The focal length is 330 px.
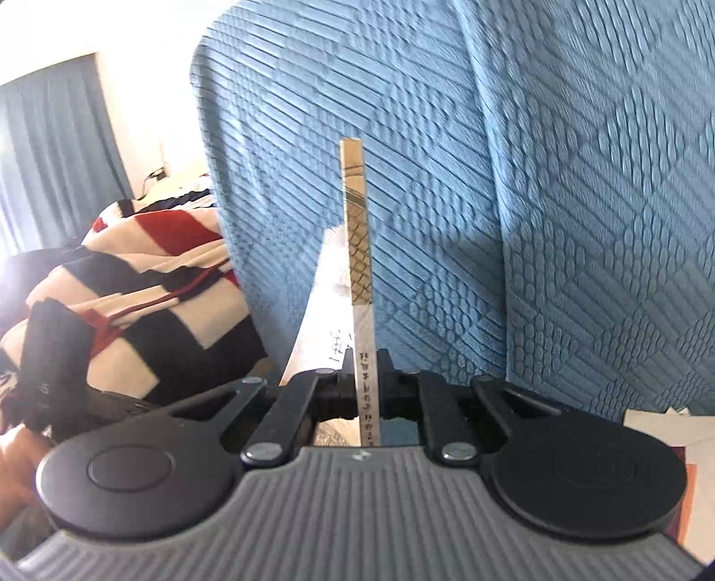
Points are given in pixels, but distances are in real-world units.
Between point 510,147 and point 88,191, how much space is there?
2845 millimetres

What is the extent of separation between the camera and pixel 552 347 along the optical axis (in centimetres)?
23.3

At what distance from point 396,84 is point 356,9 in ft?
0.25

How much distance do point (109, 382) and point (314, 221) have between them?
0.34 m

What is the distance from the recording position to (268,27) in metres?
0.24

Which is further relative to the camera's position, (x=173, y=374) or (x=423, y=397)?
(x=173, y=374)

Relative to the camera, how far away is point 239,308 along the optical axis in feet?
1.52

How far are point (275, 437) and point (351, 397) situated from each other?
0.108 ft

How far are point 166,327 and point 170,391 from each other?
0.09 meters

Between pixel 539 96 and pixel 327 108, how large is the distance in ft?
0.55

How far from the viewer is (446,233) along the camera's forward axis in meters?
0.24

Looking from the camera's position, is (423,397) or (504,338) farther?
(504,338)

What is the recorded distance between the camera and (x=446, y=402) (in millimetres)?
78

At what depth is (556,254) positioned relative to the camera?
0.20 m

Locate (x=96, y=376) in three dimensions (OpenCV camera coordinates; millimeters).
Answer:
(-358, 128, 317)

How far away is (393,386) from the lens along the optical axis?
0.10m

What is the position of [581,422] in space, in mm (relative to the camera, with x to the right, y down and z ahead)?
(49, 32, 58)

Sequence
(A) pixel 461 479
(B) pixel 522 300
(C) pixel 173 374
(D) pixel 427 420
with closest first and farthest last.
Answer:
(A) pixel 461 479, (D) pixel 427 420, (B) pixel 522 300, (C) pixel 173 374

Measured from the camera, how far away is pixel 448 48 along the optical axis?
0.564ft

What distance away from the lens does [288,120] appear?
27.5 centimetres

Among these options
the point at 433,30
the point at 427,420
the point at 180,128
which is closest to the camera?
the point at 427,420

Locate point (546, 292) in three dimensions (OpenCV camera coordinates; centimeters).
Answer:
(13.2, 0.9, 21.5)

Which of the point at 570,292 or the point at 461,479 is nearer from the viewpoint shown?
the point at 461,479
